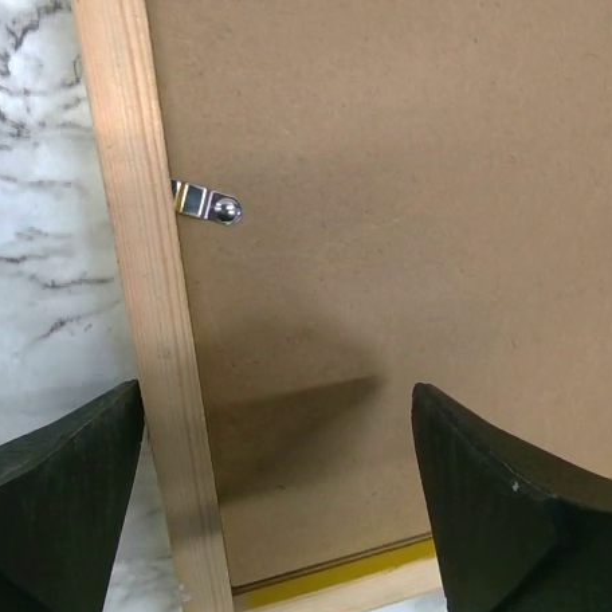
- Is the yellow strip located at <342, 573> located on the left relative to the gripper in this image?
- no
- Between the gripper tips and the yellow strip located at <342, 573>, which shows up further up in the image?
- The gripper tips are further up in the image.
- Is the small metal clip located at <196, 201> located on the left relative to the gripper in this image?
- yes
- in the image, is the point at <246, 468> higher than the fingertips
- No.
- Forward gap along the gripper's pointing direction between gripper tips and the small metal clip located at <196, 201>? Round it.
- Close to 0.04 metres.
